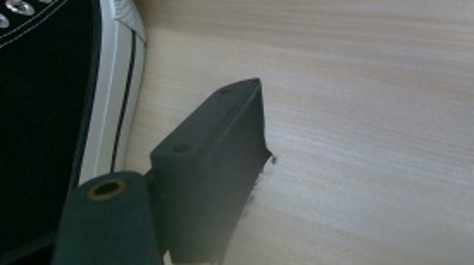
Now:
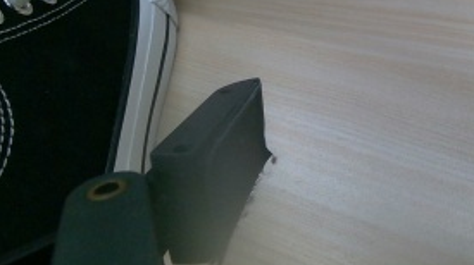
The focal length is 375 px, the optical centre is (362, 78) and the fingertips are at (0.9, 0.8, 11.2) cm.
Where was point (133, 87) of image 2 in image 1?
[97, 106]
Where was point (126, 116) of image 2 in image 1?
[90, 136]
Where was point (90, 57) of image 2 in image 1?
[48, 80]
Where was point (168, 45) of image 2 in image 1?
[134, 62]
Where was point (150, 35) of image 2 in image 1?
[114, 53]
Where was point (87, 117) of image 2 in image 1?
[45, 142]
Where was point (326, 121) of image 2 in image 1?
[299, 130]
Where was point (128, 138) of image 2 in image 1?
[92, 158]
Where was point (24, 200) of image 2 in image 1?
out of view
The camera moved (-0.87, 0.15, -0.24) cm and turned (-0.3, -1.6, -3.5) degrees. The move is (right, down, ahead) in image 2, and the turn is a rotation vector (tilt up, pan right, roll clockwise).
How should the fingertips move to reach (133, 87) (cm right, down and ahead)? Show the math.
Same point in image 1: (97, 106)
Lens distortion: small
Corrected for the turn = (97, 106) rotated by (0.3, 1.6, 3.5) degrees = (111, 88)
Parallax in x = 111 - 133 = -22 px
Pixels from centre = 111 - 362 = -251 px
Depth = (focal length * move right - pixels from centre * move ahead) / parallax = (375 * (-0.87) - (-251) * (-0.24)) / (-22) = (-326.25 - 60.24) / (-22) = -386.49 / (-22) = 17.6 cm
Right of the camera = (x - centre x) * depth / focal length = (133 - 362) * 17.6 / 375 = -10.7 cm
Down from the camera = (y - centre y) * depth / focal length = (87 - 78) * 17.6 / 375 = 0.4 cm
From the fingertips = (right, down, depth) - fingertips = (-10.7, 0.4, 17.6) - (0.9, 0.8, 11.2) = (-11.6, -0.4, 6.4) cm
Between the fingers? no
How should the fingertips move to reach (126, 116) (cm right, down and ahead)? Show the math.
Same point in image 1: (90, 136)
Lens distortion: small
Corrected for the turn = (90, 136) rotated by (0.3, 1.6, 3.5) degrees = (103, 117)
Parallax in x = 103 - 126 = -23 px
Pixels from centre = 103 - 362 = -259 px
Depth = (focal length * move right - pixels from centre * move ahead) / parallax = (375 * (-0.87) - (-259) * (-0.24)) / (-23) = (-326.25 - 62.16) / (-23) = -388.41 / (-23) = 16.9 cm
Right of the camera = (x - centre x) * depth / focal length = (126 - 362) * 16.9 / 375 = -10.6 cm
Down from the camera = (y - centre y) * depth / focal length = (116 - 78) * 16.9 / 375 = 1.7 cm
From the fingertips = (right, down, depth) - fingertips = (-10.6, 1.7, 16.9) - (0.9, 0.8, 11.2) = (-11.5, 0.9, 5.7) cm
Between the fingers? no
